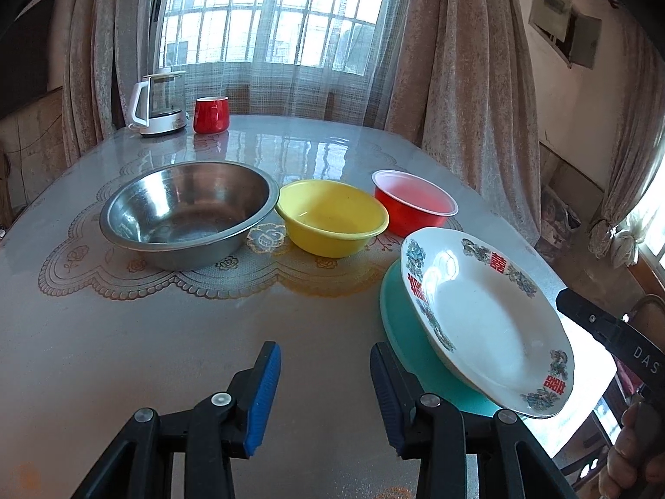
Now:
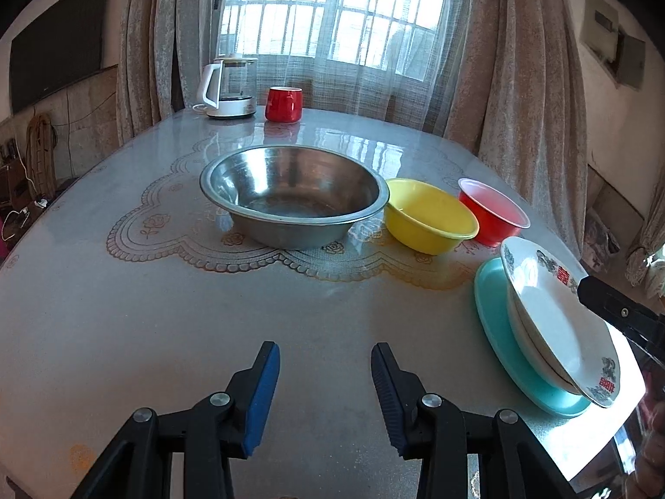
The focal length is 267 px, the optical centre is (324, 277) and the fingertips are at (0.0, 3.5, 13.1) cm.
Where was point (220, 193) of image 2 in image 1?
[118, 226]
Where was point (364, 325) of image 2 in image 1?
[248, 343]
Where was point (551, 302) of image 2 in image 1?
[482, 295]
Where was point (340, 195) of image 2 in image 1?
[238, 207]
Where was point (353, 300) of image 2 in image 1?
[240, 317]
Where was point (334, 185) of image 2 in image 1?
[233, 198]
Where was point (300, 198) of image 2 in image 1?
[204, 214]
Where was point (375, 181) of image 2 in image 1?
[267, 189]
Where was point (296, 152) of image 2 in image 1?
[193, 169]
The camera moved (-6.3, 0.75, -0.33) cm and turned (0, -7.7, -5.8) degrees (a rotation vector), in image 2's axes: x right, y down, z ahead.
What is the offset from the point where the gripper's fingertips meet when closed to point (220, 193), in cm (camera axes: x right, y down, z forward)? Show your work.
Match in image 1: (118, 226)
Lens distortion: too large to triangulate
Depth by eye ≈ 21.6 cm
Right of the camera ≈ -9.2 cm
Down from the camera ≈ -7.5 cm
Offset = (right, down, depth) - fingertips = (-9.2, -7.5, 21.6) - (0.0, 3.5, 13.1) = (-9.2, -11.0, 8.5) cm
Between the fingers? no
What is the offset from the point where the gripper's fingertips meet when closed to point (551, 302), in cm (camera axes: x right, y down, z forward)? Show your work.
Match in image 1: (482, 295)
Lens distortion: too large to triangulate
Depth by eye ≈ 21.3 cm
Right of the camera ≈ 25.0 cm
Down from the camera ≈ 2.7 cm
Offset = (right, down, depth) - fingertips = (25.0, 2.7, 21.3) - (0.0, 3.5, 13.1) = (25.0, -0.8, 8.2) cm
Between the fingers? no
